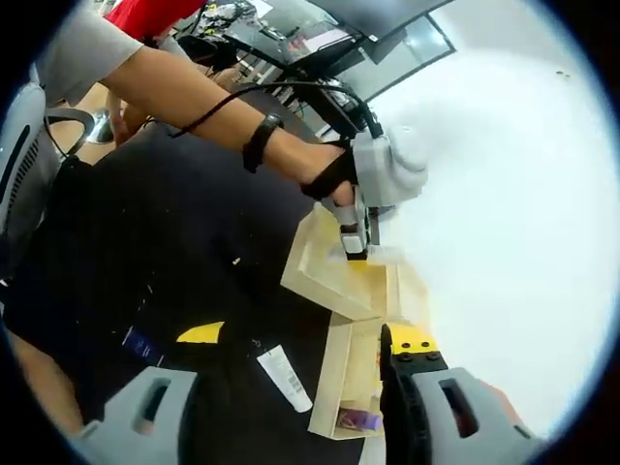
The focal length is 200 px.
What distance separates the tube seen at x=284, y=376 from the camera? Report lengths in m. A rough figure will do.
around 0.24 m
Say whether the surface at x=174, y=85 sits closer to the lens than the bottle seen at x=386, y=255 does. Write 1 for yes and 0 for no.
1
Pick the farther one: the surface at x=327, y=214 or the surface at x=331, y=131.
the surface at x=331, y=131
What's the 3D distance the surface at x=398, y=190 to the bottle seen at x=386, y=255? Report lengths in m. A rough figure will do.
around 0.14 m
Is it the case that the surface at x=320, y=325 lies farther from the camera than the surface at x=427, y=265? Write 1 for yes and 0 for no.
0
depth from camera for the surface at x=323, y=350
Report lengths in m. A rough figure will do.
around 0.32 m
Give me the depth of the surface at x=398, y=190. Report lengths in m. A rough figure will do.
around 0.18 m
